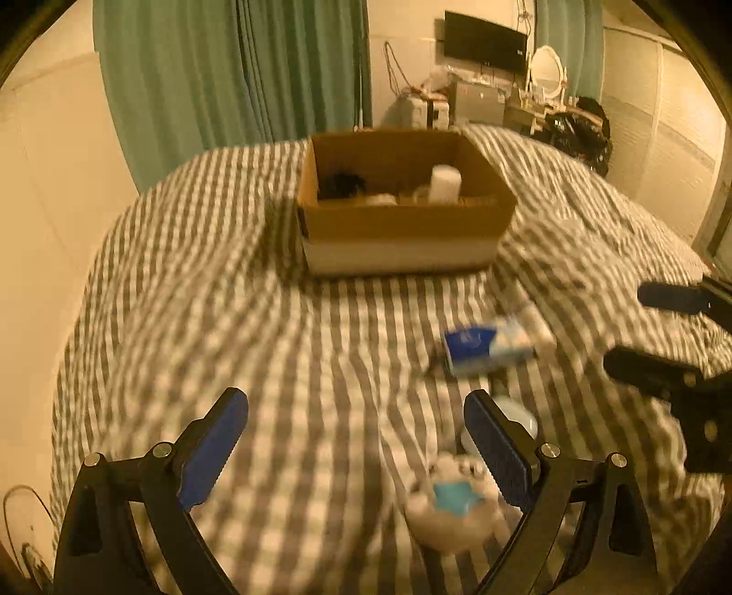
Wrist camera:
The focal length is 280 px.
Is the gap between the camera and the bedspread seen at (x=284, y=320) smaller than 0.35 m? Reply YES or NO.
YES.
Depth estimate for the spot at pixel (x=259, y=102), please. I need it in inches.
64.5 in.
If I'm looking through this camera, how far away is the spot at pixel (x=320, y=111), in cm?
181.6 cm.
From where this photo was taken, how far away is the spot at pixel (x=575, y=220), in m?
0.283 m.
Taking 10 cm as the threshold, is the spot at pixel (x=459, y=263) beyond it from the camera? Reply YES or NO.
YES.
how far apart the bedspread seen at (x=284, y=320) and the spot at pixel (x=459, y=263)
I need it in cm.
19.9 cm.
